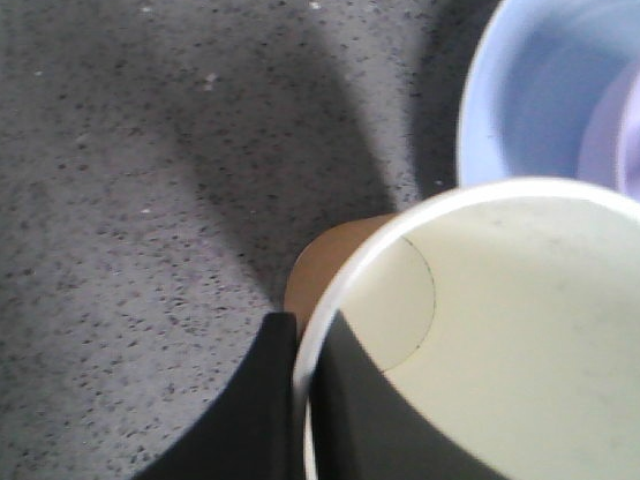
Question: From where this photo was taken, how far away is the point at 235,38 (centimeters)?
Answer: About 22.4 centimeters.

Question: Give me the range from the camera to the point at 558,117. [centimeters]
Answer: About 23.8 centimeters.

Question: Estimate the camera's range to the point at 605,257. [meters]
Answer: About 0.120 meters.

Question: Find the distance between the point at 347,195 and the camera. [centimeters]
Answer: About 22.9 centimeters.

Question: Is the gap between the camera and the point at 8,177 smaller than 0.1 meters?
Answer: No.

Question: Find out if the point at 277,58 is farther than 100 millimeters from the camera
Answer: Yes.

